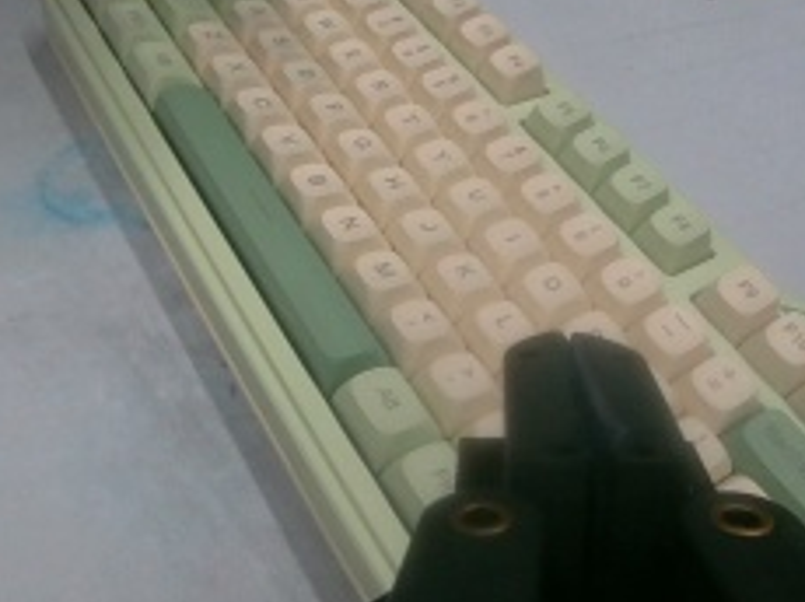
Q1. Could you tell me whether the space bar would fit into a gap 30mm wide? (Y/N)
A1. Y.

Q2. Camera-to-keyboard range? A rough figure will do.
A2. It's roughly 215mm from the lens.

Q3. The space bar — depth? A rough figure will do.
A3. I'd estimate 180mm.

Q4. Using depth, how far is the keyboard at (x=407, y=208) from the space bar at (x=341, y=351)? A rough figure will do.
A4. ~55mm

